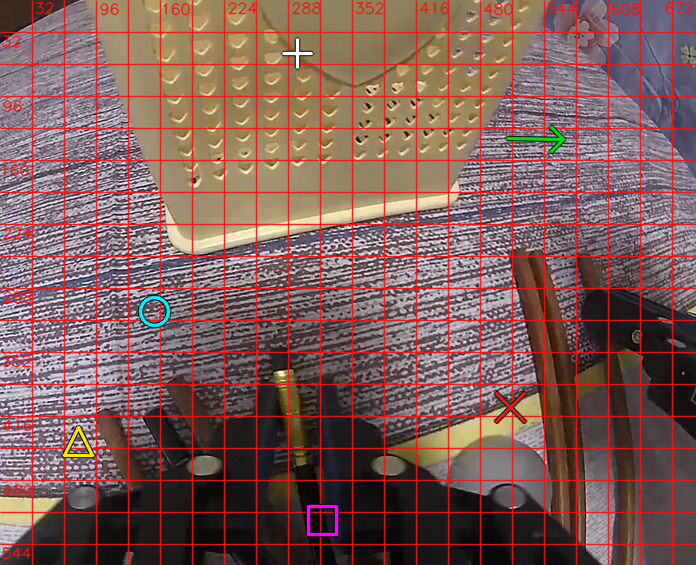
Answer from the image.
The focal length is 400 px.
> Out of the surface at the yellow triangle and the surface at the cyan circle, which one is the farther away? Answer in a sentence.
The surface at the cyan circle is the more distant one.
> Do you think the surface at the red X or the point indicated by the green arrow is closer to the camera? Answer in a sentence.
That would be the surface at the red X.
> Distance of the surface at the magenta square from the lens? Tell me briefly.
Roughly 0.103 m from the viewpoint.
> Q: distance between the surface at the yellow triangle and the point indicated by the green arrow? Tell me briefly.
0.309 m or so.
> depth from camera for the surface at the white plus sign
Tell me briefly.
Looks like 0.088 m.
